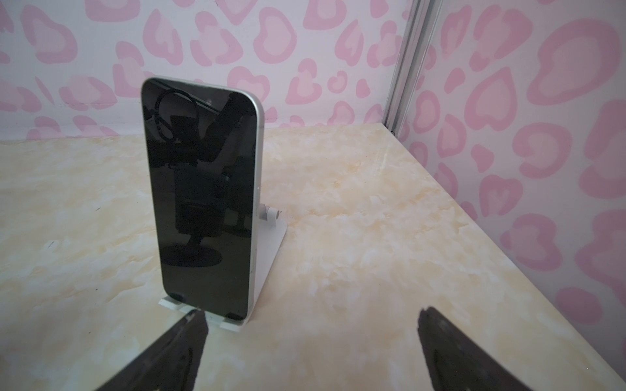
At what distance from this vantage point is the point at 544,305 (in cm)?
20.2

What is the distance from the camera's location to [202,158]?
0.123m

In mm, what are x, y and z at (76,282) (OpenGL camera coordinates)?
(-206, -70, -192)

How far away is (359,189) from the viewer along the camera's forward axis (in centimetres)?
30.2

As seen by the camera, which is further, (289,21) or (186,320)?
(289,21)

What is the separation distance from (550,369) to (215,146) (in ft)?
0.924

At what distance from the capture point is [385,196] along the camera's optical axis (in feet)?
0.967

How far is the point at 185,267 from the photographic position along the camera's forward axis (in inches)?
6.12

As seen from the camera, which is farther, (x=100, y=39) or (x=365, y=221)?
(x=100, y=39)

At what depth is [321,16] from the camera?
354mm

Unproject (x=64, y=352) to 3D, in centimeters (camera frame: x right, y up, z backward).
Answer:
(-17.7, -10.4, -15.7)

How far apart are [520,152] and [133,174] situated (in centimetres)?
50.1

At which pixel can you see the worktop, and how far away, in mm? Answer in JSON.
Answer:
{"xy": [372, 220], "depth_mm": 262}

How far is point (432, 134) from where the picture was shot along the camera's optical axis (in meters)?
0.402

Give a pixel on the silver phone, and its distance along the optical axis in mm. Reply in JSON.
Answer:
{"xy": [203, 196], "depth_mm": 132}

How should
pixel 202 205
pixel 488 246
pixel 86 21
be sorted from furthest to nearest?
pixel 86 21
pixel 488 246
pixel 202 205

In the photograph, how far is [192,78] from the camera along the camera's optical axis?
37.0 centimetres

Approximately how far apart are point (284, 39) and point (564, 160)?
0.398 metres

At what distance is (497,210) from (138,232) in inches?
17.61
